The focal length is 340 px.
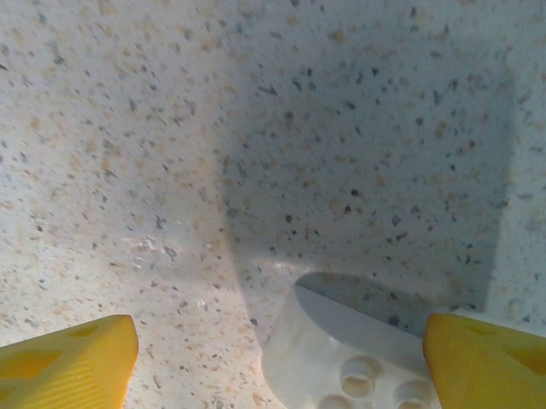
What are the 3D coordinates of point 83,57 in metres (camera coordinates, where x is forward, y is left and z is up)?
(0.099, 0.057, 0.045)

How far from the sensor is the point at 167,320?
0.402ft

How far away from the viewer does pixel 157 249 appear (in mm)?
114

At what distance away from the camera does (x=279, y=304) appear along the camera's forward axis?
0.369ft

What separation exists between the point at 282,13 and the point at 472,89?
5.2 cm

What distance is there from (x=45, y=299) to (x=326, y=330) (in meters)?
0.111

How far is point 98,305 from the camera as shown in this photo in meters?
0.126

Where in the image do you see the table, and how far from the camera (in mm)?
[171, 128], 101 mm

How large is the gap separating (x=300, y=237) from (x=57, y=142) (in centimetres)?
8.5

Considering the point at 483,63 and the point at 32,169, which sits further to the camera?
the point at 32,169

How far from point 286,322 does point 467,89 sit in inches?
3.29

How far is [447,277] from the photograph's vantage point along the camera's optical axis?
3.93 inches

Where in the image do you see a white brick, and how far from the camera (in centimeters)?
(341, 371), 9.2 centimeters

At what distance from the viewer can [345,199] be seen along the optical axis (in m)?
0.098

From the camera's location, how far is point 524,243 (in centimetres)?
9.3

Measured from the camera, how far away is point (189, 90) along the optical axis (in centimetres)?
9.6

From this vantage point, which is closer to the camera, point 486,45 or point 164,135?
point 486,45

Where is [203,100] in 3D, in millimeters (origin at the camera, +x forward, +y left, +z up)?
(97, 21, 31)
